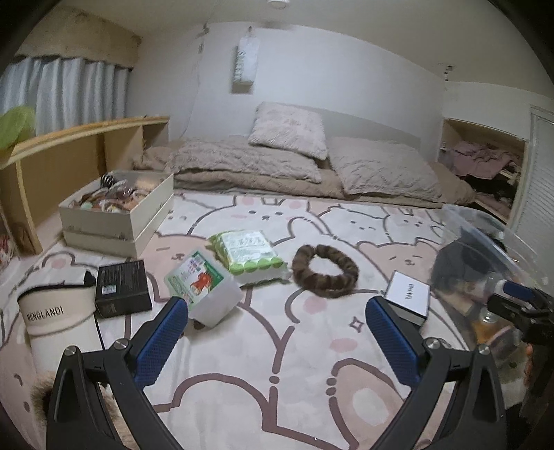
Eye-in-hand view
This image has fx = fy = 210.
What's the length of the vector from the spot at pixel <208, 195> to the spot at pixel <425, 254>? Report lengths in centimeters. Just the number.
78.4
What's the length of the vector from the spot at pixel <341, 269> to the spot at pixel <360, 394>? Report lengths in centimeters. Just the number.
29.3
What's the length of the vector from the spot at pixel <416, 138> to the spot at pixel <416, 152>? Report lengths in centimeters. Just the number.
27.4
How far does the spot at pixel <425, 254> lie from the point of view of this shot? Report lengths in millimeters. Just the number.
555
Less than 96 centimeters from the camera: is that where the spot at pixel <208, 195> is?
Yes.
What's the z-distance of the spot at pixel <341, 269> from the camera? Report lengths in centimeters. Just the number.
47.0
